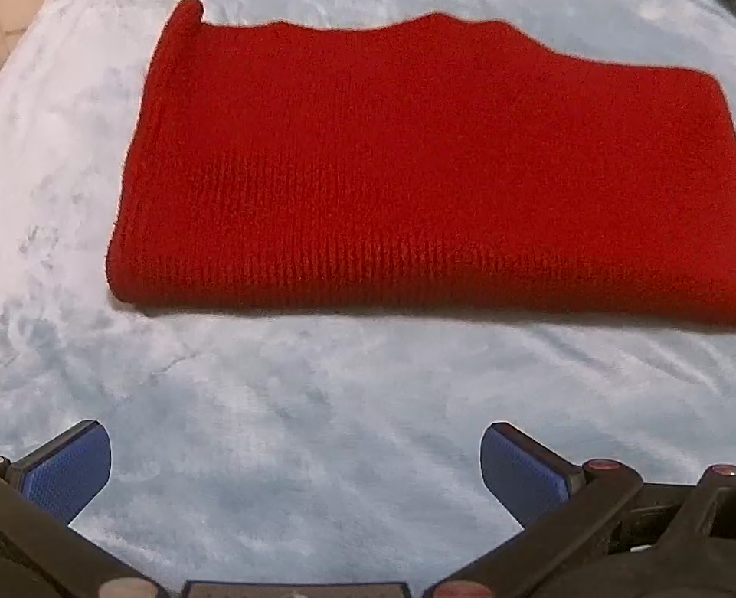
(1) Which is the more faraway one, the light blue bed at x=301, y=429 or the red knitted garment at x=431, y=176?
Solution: the red knitted garment
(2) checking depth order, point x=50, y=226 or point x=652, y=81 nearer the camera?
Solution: point x=50, y=226
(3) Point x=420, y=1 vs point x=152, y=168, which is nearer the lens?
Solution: point x=152, y=168
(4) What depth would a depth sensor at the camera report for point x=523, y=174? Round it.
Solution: ~38cm
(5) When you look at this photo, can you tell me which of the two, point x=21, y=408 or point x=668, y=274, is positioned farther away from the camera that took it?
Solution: point x=668, y=274
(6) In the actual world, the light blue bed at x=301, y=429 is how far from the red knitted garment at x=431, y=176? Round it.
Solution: ~18cm
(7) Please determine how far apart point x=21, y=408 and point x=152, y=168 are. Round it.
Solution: ~17cm
